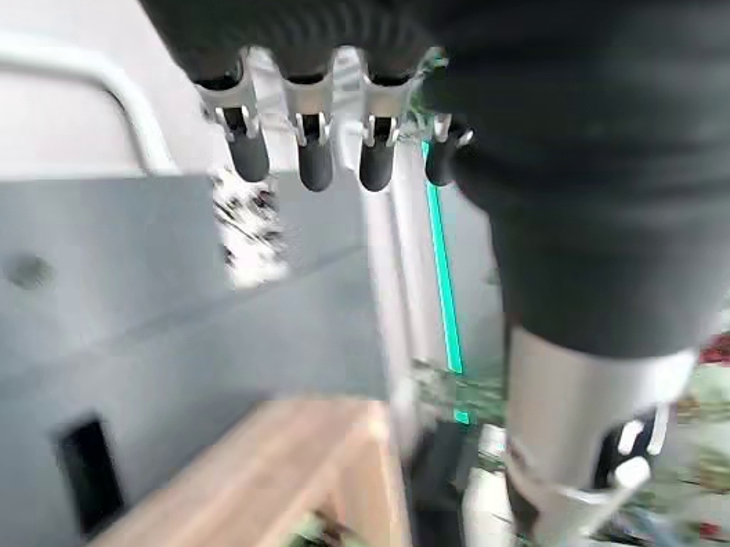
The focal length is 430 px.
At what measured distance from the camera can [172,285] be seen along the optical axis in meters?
0.47

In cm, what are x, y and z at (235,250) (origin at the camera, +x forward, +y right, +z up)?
(56.5, -17.0, 2.9)

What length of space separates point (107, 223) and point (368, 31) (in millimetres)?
419

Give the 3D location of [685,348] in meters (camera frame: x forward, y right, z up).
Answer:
(0.087, 0.064, -0.015)

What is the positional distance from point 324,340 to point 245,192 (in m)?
0.28

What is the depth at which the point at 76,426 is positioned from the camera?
0.36 meters

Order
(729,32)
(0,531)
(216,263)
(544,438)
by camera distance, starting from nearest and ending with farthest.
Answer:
1. (729,32)
2. (544,438)
3. (0,531)
4. (216,263)

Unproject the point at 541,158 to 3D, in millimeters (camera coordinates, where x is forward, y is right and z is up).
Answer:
(69, 27, 17)

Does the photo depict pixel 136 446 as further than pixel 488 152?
Yes

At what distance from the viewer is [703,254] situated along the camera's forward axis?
0.07 m

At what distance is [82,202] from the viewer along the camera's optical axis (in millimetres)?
396

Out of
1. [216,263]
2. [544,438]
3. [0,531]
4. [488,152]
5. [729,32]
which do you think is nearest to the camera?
[729,32]

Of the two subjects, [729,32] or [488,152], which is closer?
[729,32]

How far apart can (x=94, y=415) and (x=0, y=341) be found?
100 mm

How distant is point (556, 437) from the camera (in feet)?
0.41

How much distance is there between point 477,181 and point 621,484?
0.400ft

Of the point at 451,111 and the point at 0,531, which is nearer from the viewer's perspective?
the point at 451,111

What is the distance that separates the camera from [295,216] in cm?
68.8

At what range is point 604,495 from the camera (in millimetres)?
144

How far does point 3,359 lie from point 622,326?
16.14 inches

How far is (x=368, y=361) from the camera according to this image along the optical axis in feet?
2.84

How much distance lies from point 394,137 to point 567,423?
111 mm

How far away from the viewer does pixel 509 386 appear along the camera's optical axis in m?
0.13
